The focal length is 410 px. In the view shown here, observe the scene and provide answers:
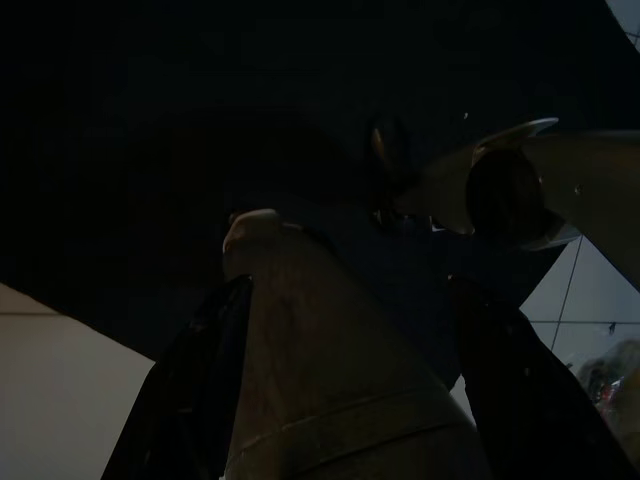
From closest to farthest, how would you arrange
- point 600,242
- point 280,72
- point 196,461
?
point 196,461
point 600,242
point 280,72

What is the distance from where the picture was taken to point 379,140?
61.5 cm

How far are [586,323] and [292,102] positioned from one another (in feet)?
2.58

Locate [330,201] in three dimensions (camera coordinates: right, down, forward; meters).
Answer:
(0.007, -0.053, 0.611)

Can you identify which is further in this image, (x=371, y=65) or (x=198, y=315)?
(x=371, y=65)

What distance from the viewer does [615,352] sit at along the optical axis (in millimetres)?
924

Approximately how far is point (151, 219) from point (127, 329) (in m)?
0.16

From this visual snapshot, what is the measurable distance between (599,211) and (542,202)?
0.05m

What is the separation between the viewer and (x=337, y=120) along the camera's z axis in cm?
59.2

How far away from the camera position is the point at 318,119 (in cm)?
58.3

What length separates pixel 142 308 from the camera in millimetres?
557

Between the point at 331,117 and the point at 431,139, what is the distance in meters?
0.17

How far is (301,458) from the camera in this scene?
99 millimetres

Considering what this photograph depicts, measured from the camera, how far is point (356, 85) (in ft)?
1.95

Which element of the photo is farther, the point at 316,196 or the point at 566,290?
the point at 566,290

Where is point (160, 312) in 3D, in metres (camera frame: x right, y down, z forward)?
(-0.230, 0.105, 0.565)

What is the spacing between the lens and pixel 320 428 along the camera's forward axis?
10.5 cm

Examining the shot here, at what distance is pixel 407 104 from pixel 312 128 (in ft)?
0.52

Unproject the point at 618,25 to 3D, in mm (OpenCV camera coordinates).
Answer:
(531, -384, 744)

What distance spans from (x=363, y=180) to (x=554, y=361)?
55.6cm

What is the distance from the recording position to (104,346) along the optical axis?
1.820 ft

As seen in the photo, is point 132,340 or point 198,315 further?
point 132,340

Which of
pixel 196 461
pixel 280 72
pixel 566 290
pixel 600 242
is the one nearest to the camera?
pixel 196 461
